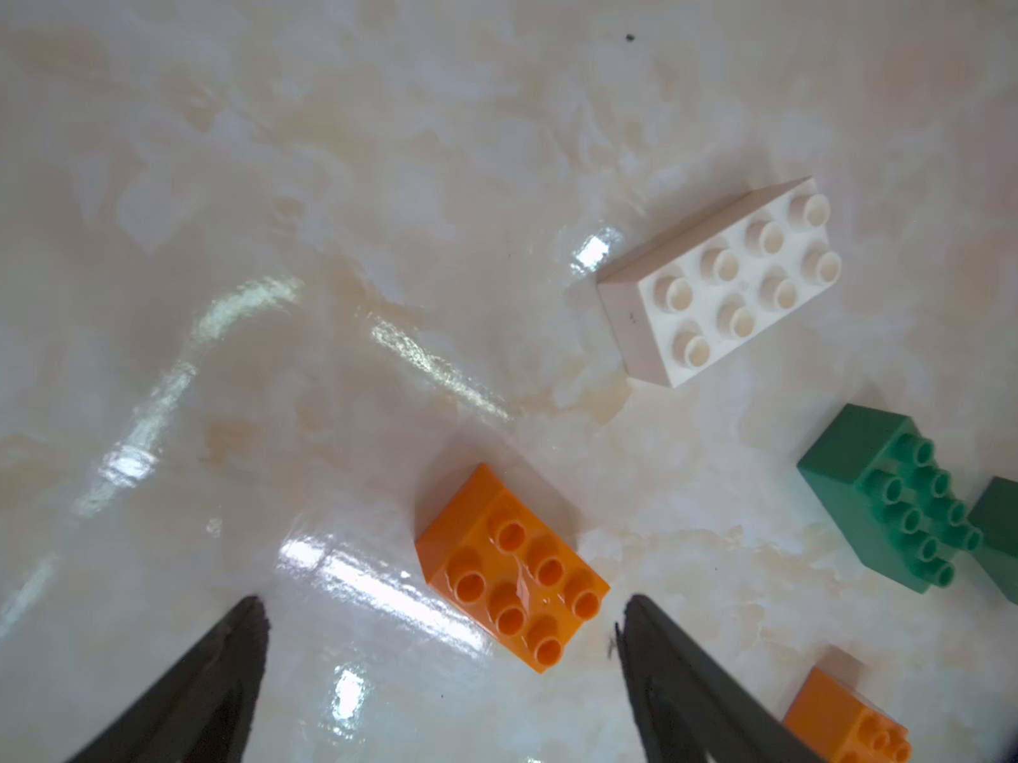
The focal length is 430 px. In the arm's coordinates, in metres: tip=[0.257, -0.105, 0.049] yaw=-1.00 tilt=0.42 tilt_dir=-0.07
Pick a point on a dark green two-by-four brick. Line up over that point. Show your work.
Dark green two-by-four brick: pixel (882, 486)
Where the gripper would land: (427, 559)
Error right in the image ≈ 0.152 m
Error up in the image ≈ 0.008 m
Image right, in the arm's axes = (cos(yaw), sin(yaw)) = (cos(-1.00), sin(-1.00)) = (0.540, -0.841)
Image up, in the arm's axes = (-sin(yaw), cos(yaw)) = (0.841, 0.540)
Move = error right · image right + error up · image up = 0.152 · (0.540, -0.841) + 0.008 · (0.841, 0.540) = (0.089, -0.124) m
Target = tip + move = (0.257, -0.105) + (0.089, -0.124) = (0.346, -0.229) m
Distance to move = √(0.089² + (-0.124)²) = 0.153 m
Lined up already (within 0.02 m)? 0.153 ≥ 0.02, so no
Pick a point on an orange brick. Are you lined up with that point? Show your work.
Orange brick: pixel (500, 565)
Where the gripper would land: (427, 559)
Error right in the image ≈ 0.019 m
Error up in the image ≈ -0.003 m
Image right, in the arm's axes = (cos(yaw), sin(yaw)) = (cos(-1.00), sin(-1.00)) = (0.540, -0.841)
Image up, in the arm's axes = (-sin(yaw), cos(yaw)) = (0.841, 0.540)
Move = error right · image right + error up · image up = 0.019 · (0.540, -0.841) + (-0.003) · (0.841, 0.540) = (0.008, -0.018) m
Target = tip + move = (0.257, -0.105) + (0.008, -0.018) = (0.265, -0.123) m
Distance to move = √(0.008² + (-0.018)²) = 0.01970 m
Lined up (within 0.02 m)? 0.01970 < 0.02, so yes
